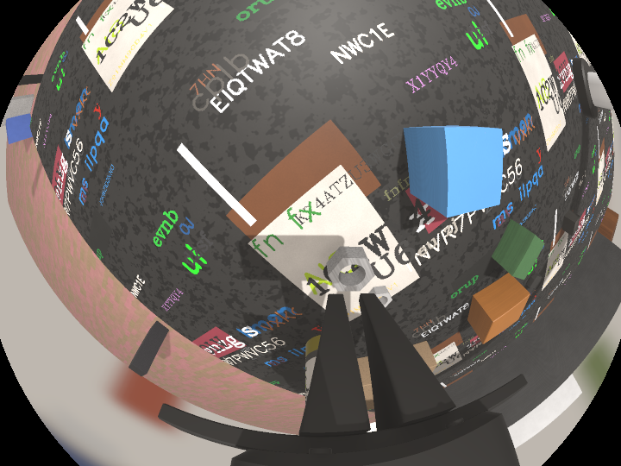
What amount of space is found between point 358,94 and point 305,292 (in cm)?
13.1

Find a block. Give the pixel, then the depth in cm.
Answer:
(517, 250), 10.6 cm

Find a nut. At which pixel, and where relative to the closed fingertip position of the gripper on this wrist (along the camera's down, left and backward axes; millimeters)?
(353, 277), offset (-2, -8, -35)

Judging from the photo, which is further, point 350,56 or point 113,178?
point 113,178

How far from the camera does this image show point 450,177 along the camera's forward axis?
0.07m

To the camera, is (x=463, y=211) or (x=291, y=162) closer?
(x=463, y=211)

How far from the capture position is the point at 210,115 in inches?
3.54

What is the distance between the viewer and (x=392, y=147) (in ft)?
0.33

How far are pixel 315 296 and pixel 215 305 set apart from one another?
3.33 inches

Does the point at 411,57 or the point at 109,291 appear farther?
the point at 109,291

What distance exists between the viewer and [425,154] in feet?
0.27

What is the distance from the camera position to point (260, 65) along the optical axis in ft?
0.26

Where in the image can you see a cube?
[455, 166]

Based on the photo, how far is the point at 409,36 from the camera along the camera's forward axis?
68 mm

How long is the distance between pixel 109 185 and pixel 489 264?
0.34 meters

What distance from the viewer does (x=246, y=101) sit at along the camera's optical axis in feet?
0.29

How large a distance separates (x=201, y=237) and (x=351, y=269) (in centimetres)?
10.4

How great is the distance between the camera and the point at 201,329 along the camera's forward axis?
0.551ft

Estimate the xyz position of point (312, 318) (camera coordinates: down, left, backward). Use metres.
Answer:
(0.069, -0.002, -0.156)

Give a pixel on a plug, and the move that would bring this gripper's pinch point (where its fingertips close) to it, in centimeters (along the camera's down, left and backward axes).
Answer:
[533, 282], offset (3.4, -27.6, -5.1)

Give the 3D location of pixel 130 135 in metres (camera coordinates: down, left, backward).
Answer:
(-0.066, 0.122, -0.088)
